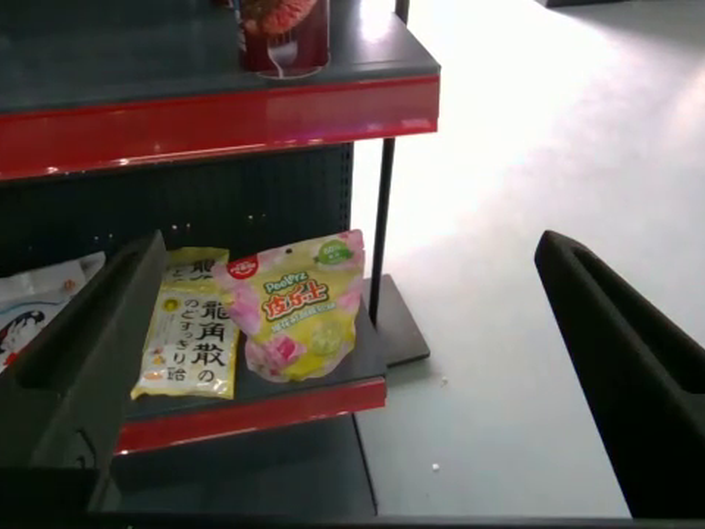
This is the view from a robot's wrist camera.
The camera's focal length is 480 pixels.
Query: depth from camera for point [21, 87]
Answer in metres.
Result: 0.313 metres
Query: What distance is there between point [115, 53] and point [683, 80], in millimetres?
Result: 2907 millimetres
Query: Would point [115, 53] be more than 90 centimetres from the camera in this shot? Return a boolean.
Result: False
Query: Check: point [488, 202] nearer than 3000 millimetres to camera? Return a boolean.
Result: True
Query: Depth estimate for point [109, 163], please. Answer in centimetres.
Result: 31.0 centimetres
